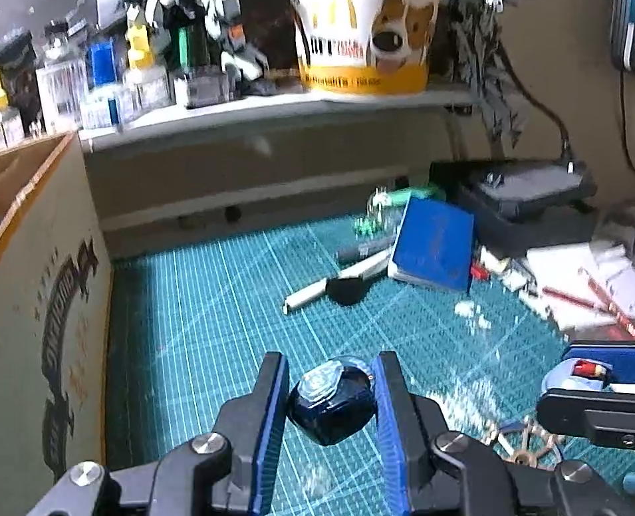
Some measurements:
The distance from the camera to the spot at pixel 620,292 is 33.6 cm.
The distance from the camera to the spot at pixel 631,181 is 88.5 cm.
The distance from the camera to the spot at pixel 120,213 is 43.2 cm.
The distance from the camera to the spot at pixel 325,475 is 21.2 cm.
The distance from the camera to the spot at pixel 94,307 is 28.6 cm.
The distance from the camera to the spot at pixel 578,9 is 56.4 cm.
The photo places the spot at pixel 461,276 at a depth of 35.7 cm.
